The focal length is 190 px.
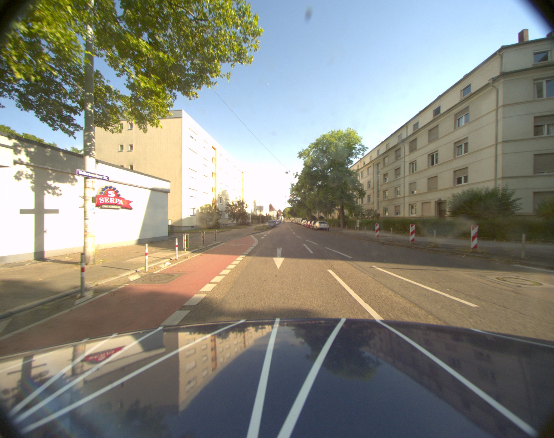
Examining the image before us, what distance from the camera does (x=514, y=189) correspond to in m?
16.0

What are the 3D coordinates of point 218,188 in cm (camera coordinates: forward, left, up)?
(3626, 1116, 611)

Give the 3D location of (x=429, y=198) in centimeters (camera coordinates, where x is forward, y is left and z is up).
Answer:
(2444, -1897, 290)

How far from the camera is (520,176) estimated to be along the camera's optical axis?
1589cm

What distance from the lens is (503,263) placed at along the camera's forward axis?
700 cm

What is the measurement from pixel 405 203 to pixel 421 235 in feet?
48.7

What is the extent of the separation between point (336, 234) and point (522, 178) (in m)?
15.4

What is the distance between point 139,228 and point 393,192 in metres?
35.0

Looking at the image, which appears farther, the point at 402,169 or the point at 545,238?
the point at 402,169

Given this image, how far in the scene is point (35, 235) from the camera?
7325 millimetres

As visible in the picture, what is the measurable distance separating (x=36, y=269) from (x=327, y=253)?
11.1 m

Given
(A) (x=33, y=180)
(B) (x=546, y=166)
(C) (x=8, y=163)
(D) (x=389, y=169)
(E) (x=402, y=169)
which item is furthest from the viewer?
(D) (x=389, y=169)

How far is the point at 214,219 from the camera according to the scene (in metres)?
29.1

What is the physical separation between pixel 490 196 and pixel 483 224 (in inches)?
119

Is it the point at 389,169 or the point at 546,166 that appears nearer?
the point at 546,166

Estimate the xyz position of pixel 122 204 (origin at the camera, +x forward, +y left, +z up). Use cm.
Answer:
(1073, 859, 92)

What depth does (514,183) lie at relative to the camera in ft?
52.5

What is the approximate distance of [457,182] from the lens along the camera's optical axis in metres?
20.8

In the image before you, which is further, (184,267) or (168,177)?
(168,177)

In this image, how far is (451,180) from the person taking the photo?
833 inches

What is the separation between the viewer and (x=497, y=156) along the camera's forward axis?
16.6 metres

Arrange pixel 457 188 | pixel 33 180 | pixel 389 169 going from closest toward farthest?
pixel 33 180 → pixel 457 188 → pixel 389 169

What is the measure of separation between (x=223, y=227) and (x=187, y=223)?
7.37m
